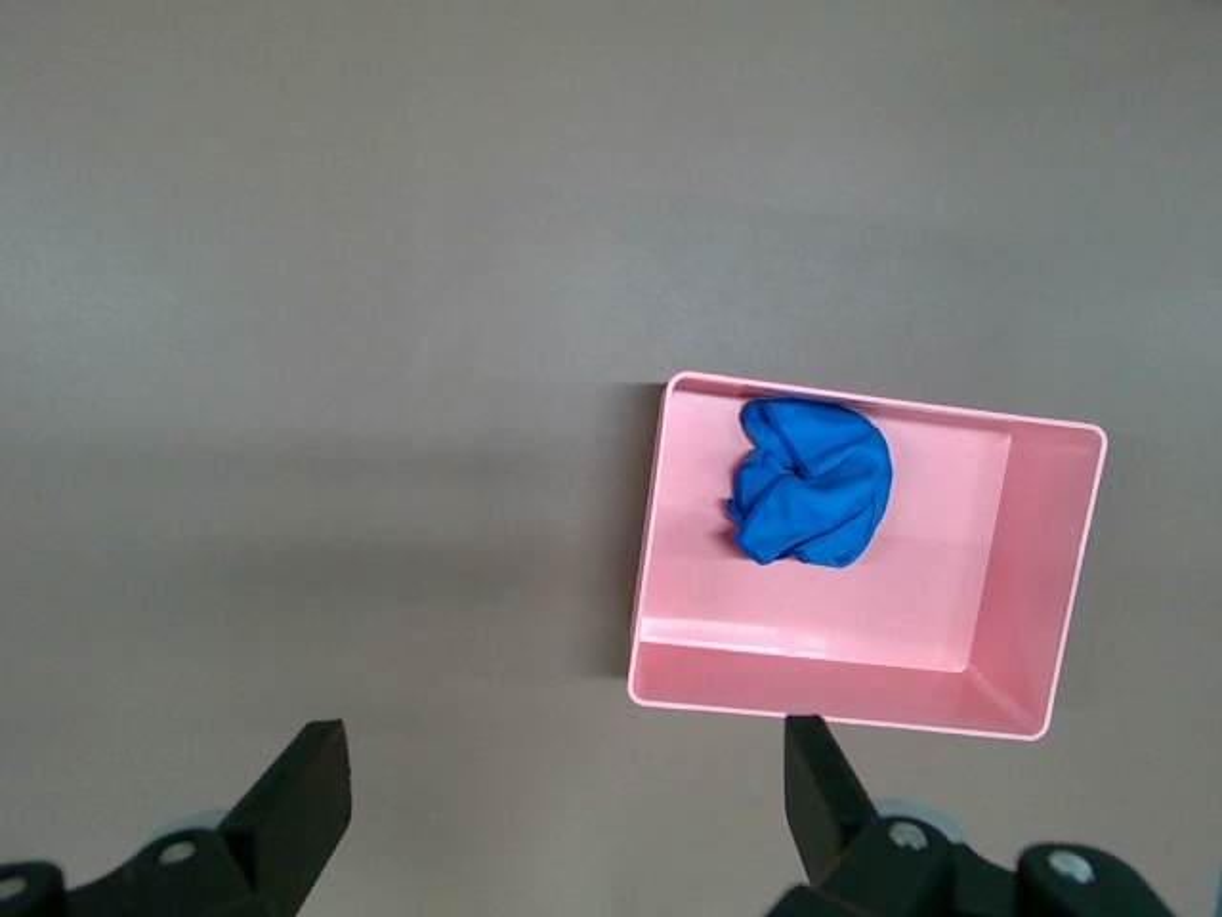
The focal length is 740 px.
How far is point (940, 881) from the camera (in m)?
0.095
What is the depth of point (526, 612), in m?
0.627
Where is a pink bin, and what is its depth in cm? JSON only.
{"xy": [936, 635], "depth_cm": 64.8}
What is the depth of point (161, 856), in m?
0.102
